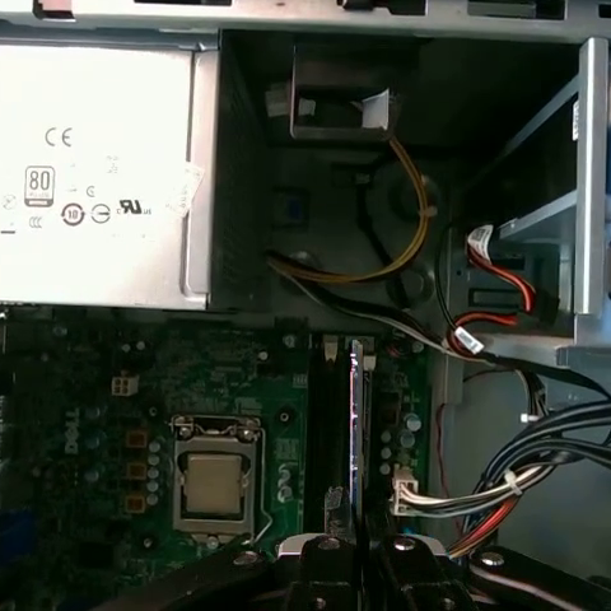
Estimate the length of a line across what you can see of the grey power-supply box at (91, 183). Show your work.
Physical size ~ 7.6 cm
Endpoints: (87, 304), (96, 44)
Size in pixels = sqrt((96 - 87)**2 + (304 - 44)**2) = 260 px
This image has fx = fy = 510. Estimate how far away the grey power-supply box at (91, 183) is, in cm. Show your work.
Distance from the camera = focal length * physical size / size in pixels = 510 * 7.6 / 260 = 14.9 cm
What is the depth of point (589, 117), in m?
0.14
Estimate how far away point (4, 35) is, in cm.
14.5
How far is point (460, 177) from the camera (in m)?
0.29
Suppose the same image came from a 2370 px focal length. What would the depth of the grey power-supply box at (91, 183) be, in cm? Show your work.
Distance from the camera = focal length * physical size / size in pixels = 2370 * 7.6 / 260 = 69.3 cm
